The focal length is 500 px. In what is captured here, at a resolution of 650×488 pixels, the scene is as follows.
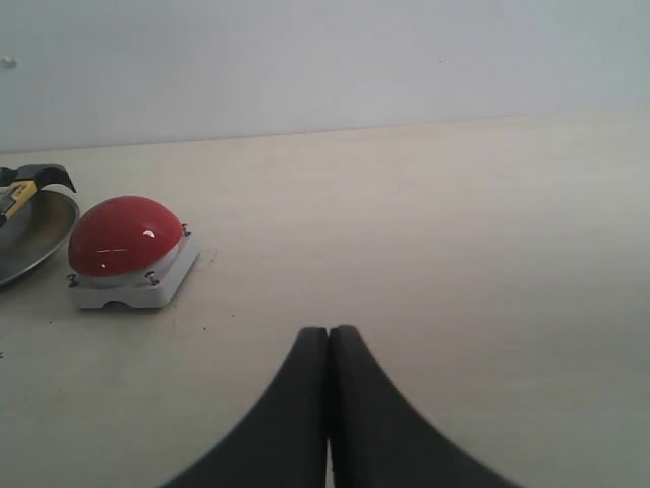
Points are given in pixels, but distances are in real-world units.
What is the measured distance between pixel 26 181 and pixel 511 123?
568 mm

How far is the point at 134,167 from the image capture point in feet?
2.12

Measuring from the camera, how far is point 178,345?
374 millimetres

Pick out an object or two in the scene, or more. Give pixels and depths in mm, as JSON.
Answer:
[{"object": "red button", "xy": [125, 237], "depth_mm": 393}]

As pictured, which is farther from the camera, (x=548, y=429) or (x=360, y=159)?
(x=360, y=159)

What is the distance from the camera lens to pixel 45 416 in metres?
0.33

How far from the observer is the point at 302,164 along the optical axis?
61.2cm

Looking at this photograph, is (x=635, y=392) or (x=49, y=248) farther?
(x=49, y=248)

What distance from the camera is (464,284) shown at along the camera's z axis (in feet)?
1.32

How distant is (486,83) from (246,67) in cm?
30.8

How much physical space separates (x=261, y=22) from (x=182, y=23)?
97 mm

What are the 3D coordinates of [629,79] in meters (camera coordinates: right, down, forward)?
(0.384, -0.183, 0.634)

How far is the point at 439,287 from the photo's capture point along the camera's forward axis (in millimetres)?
402

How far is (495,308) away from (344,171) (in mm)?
266

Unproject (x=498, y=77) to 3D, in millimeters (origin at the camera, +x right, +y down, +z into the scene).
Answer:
(221, -187, 637)

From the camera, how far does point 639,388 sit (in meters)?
0.31

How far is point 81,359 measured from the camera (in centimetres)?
37.1

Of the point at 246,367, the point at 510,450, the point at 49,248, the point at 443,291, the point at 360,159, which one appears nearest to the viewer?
the point at 510,450
